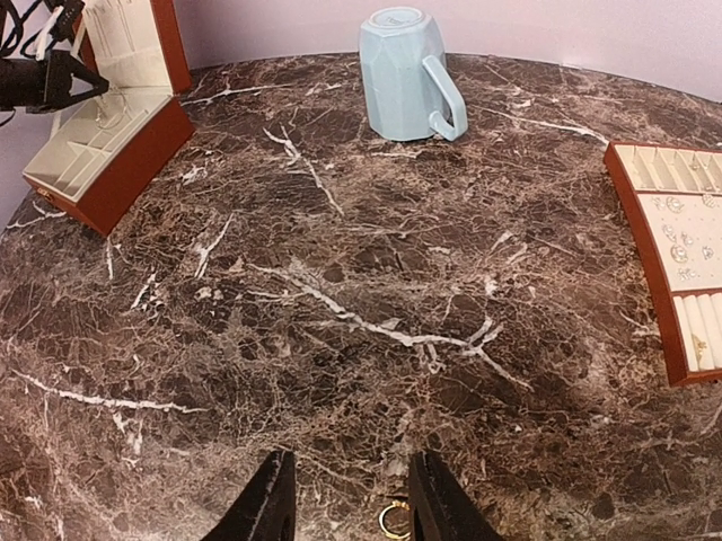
Camera frame question: should the TCP go up or down to point at the wooden box near column 668, row 186? Up
In which lateral direction, left or right, does the wooden box near column 668, row 186 sit relative to the gripper? Right
What advance is still needed to bring the fingertips level with the wooden box near column 668, row 186 (centimeters)? 19.0 centimeters
